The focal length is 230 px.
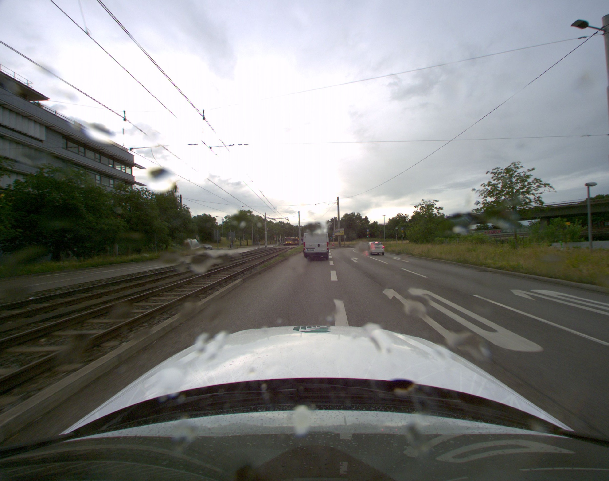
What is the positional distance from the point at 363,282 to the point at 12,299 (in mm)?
11063

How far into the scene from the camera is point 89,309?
5.79 meters

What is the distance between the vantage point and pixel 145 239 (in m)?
31.1

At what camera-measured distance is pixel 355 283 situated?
8.25 m

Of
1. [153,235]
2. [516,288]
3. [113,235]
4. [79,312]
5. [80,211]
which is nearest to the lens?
[79,312]

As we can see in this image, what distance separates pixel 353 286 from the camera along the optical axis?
25.3 ft

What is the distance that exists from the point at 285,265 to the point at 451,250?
43.9ft

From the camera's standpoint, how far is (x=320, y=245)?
17274 millimetres

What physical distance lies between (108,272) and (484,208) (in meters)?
25.6

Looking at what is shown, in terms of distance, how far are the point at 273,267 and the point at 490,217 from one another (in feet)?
50.8

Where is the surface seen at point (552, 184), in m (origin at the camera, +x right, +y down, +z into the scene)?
(14.90, -3.31, 13.93)

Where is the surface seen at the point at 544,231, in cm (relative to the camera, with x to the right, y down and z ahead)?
(2490, -74, 2406)

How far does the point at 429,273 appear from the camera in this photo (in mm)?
10471

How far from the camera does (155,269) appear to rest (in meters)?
15.5

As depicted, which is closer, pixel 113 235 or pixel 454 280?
pixel 454 280

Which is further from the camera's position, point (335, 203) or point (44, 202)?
point (335, 203)

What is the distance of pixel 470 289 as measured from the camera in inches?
272

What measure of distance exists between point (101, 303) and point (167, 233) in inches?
1144

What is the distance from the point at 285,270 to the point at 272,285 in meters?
4.21

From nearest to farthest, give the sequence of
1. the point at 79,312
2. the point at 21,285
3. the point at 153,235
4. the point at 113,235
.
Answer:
1. the point at 79,312
2. the point at 21,285
3. the point at 113,235
4. the point at 153,235

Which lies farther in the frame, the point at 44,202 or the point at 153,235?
the point at 153,235

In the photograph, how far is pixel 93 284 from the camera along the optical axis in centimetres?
937

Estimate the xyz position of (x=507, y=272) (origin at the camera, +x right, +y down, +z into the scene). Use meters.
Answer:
(8.47, 1.42, 9.71)
